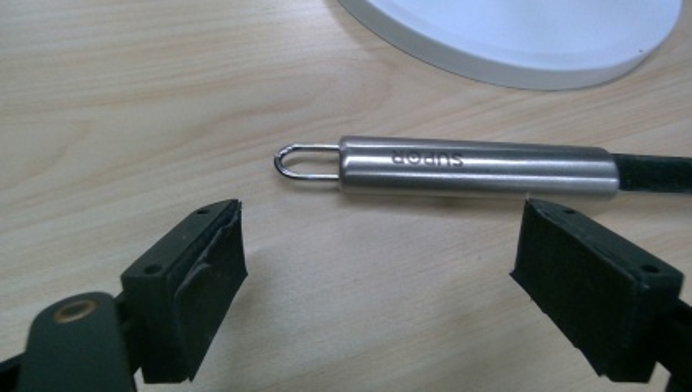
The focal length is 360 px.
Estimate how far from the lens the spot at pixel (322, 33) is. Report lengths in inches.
6.6in.
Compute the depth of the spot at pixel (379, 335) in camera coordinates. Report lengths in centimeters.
11.2cm.
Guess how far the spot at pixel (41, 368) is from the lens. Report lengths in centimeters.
4.9cm.
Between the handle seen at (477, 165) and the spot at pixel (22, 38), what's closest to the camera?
The handle seen at (477, 165).
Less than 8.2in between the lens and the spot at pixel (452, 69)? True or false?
True.
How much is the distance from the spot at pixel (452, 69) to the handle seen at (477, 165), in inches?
2.4in.
